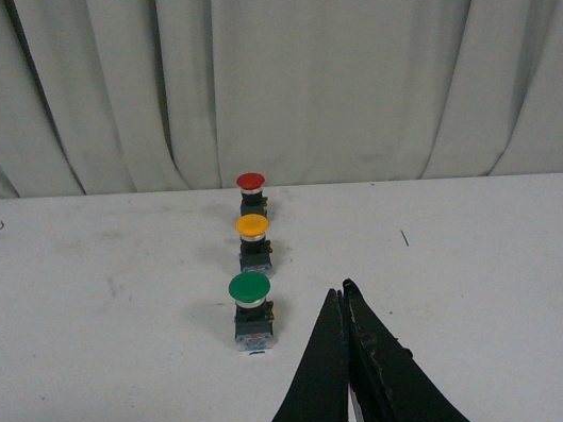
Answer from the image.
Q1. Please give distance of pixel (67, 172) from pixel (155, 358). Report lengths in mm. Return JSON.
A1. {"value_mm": 398}

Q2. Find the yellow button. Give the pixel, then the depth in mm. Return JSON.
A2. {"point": [252, 240], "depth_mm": 475}

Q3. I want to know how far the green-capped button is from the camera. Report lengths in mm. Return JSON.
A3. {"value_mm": 385}

